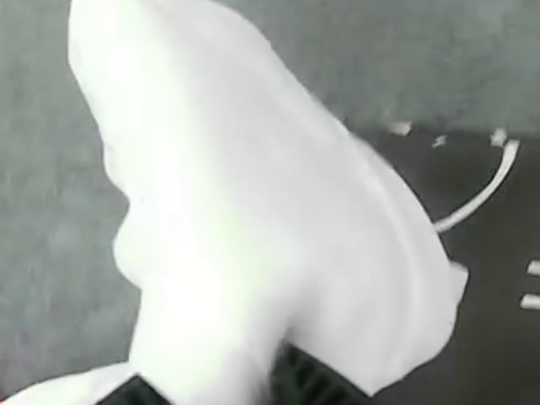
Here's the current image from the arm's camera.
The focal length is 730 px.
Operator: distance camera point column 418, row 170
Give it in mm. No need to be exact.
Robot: In this image, the depth of point column 418, row 170 is roughly 263 mm.
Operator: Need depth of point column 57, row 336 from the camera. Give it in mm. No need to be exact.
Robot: Seen from the camera, point column 57, row 336 lies at a depth of 276 mm.
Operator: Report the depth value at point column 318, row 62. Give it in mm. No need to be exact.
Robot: The camera sees point column 318, row 62 at a depth of 283 mm.
